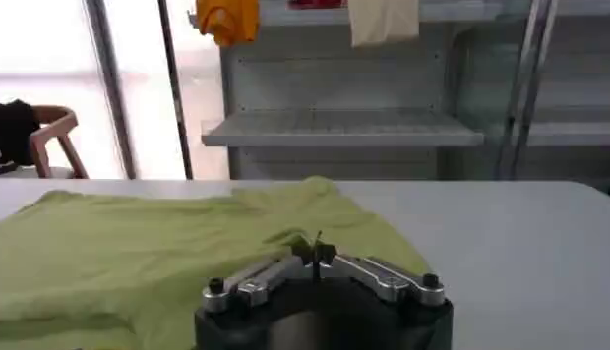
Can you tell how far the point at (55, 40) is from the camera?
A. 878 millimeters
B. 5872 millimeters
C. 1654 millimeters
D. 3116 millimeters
C
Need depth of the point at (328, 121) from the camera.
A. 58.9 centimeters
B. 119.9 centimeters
B
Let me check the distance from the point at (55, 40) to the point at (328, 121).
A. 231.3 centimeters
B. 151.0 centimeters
B
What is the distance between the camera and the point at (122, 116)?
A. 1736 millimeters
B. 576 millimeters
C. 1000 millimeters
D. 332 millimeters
A
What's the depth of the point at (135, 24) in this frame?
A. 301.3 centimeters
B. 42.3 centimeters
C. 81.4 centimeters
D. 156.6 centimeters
D
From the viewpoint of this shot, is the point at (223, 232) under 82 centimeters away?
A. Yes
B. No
A
